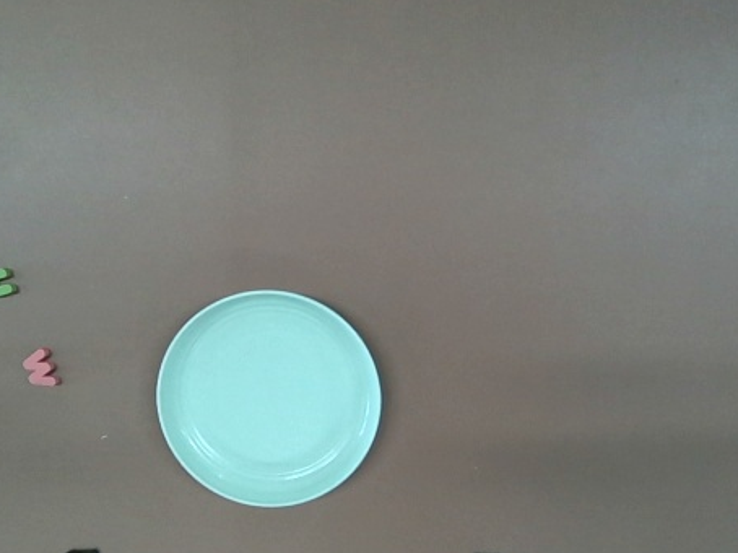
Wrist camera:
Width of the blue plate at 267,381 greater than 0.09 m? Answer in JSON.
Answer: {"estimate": true}
